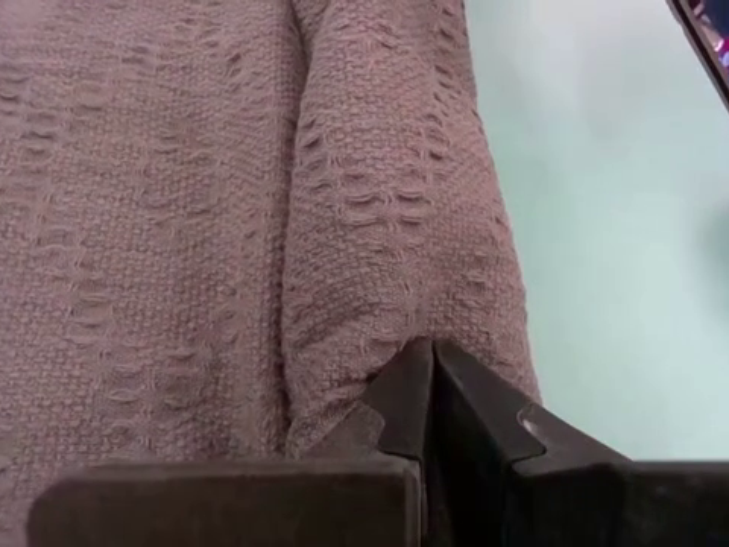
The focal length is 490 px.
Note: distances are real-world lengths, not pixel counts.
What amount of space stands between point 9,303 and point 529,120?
0.603 ft

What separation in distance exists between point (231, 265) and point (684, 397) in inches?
5.50

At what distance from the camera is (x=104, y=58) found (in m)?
0.151

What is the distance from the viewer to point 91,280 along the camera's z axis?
11.9 centimetres

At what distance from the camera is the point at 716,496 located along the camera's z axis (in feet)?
0.112

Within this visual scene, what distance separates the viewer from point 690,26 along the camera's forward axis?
27.5 cm

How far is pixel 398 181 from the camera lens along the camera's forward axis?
118 mm

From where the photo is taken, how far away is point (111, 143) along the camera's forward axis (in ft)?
0.455

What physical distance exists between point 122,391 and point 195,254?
38 millimetres

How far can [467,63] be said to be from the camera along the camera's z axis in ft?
0.482

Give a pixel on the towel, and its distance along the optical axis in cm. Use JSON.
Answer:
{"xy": [378, 274], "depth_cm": 10.8}

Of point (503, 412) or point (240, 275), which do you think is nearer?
point (503, 412)

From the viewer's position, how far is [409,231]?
11.2 cm

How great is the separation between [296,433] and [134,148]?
0.092m

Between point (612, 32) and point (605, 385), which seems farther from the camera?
point (612, 32)

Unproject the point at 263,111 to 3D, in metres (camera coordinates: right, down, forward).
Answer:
(-0.030, -0.049, 0.151)

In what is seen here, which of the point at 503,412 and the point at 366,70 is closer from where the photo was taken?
the point at 503,412

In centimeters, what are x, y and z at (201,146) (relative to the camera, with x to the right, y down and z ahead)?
(-4.7, -3.7, 14.5)
